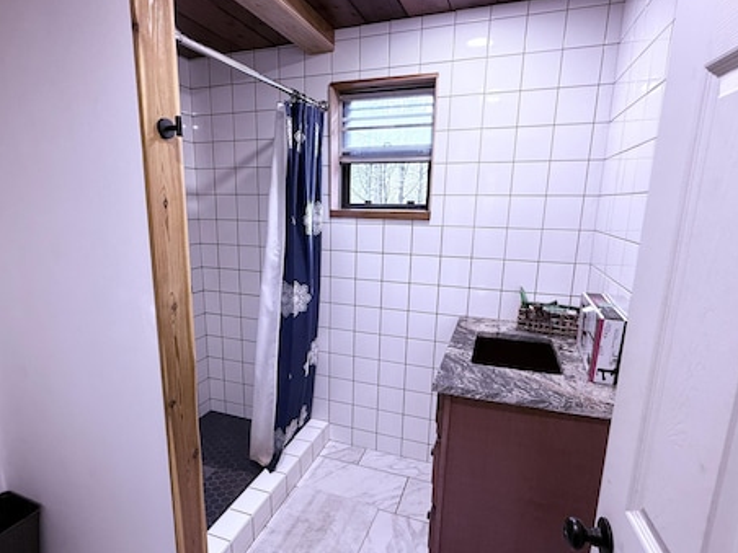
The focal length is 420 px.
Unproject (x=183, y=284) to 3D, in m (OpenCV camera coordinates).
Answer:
(-0.56, 0.03, 1.21)

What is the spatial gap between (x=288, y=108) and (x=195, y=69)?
0.80 metres

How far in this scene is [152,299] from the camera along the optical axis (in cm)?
114

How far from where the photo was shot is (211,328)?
252 centimetres

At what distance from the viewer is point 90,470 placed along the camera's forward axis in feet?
4.44

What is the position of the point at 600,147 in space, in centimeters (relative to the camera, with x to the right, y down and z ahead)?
(96, -54, 186)

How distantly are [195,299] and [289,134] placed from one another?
1.21 m

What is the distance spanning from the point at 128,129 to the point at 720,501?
1333 millimetres

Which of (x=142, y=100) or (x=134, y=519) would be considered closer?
(x=142, y=100)

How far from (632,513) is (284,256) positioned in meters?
1.63

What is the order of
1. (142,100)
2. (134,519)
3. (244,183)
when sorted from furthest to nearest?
(244,183) > (134,519) > (142,100)

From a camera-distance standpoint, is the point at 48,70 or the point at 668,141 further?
the point at 48,70

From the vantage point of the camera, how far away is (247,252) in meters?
2.36

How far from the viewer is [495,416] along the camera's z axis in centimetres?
129

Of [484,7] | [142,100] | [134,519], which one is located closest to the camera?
[142,100]

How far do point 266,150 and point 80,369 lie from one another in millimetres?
1428

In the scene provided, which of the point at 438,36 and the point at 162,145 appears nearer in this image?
the point at 162,145

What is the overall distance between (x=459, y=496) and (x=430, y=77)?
1753 millimetres

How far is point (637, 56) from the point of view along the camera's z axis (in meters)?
1.52

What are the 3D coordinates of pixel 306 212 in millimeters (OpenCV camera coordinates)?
(-318, -305, 2020)

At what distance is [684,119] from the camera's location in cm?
63

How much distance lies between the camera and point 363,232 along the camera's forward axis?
2.19 metres

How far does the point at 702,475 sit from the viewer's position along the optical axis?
20.5 inches
